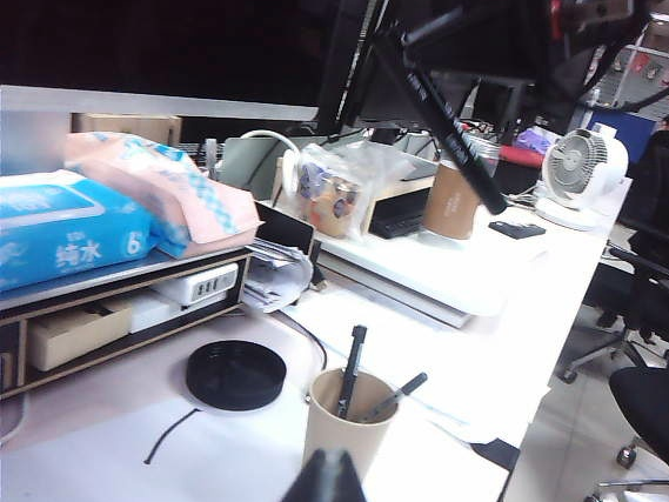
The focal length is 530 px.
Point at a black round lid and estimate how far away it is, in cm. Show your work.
Position in the image: (231, 375)
Opposite edges: (186, 375), (285, 375)
Span in the image = 285 - 186 = 99 px
Real span ≈ 9.8 cm
Distance = focal length * real span / span in the image = 530 * 9.8 / 99 = 52.5 cm
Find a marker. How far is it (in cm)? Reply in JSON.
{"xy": [378, 410], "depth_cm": 44.5}
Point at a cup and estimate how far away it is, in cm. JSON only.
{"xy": [327, 432], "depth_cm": 40.5}
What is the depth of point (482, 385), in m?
0.673
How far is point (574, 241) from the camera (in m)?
1.543
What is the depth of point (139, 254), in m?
0.478
